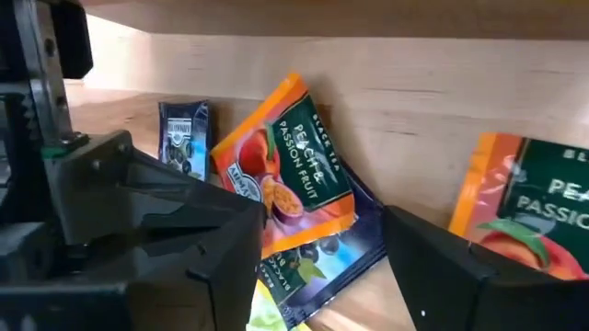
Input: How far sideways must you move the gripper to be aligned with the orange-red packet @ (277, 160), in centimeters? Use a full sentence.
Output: Measured left/right from the fingertips, the orange-red packet @ (277, 160) sits 2.1 cm left.
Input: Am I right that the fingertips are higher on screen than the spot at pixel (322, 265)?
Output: Yes.
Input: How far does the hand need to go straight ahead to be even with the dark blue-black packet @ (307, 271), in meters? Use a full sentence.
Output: Ignoring sideways offset, the dark blue-black packet @ (307, 271) is ahead of the fingertips along the gripper's axis by 0.013 m.
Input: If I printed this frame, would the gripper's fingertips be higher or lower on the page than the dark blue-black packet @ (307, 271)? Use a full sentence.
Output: The gripper's fingertips are higher in the frame.
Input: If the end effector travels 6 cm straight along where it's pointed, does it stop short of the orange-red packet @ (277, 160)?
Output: no
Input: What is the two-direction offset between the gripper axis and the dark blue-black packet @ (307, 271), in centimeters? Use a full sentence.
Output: The alignment correction needed for the dark blue-black packet @ (307, 271) in the tool frame is 0.7 cm left and 3.5 cm down.
